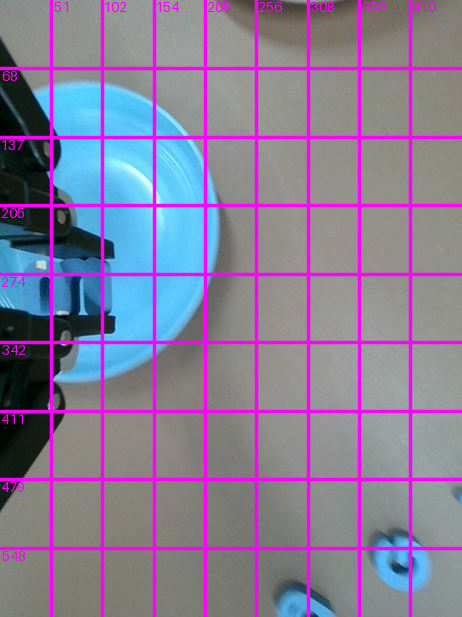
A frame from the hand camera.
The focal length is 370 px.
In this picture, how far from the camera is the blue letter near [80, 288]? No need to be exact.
15 cm.
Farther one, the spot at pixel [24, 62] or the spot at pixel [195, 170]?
The spot at pixel [24, 62].
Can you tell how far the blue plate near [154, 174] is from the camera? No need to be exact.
26 cm.
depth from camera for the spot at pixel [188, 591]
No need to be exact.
26 cm.
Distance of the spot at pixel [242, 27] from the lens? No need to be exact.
26 cm.
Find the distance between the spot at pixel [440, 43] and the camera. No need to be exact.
24 cm.
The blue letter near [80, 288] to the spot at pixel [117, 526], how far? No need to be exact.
20 cm.
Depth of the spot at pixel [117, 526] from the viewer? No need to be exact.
26 cm.
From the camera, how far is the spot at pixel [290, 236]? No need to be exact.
25 cm.
